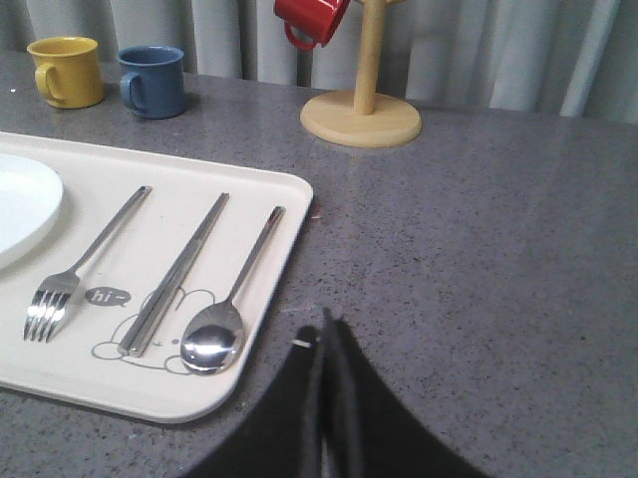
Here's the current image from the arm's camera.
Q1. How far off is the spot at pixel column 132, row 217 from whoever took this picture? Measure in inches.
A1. 16.5 inches

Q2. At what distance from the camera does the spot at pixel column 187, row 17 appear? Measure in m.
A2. 0.716 metres

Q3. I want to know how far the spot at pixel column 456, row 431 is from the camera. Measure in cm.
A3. 27.4 centimetres

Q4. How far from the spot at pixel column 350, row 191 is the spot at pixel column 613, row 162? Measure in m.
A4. 0.308 metres

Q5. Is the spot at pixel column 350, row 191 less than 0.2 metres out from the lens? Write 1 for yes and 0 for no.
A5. 0

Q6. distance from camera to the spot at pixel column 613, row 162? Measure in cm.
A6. 55.0 centimetres

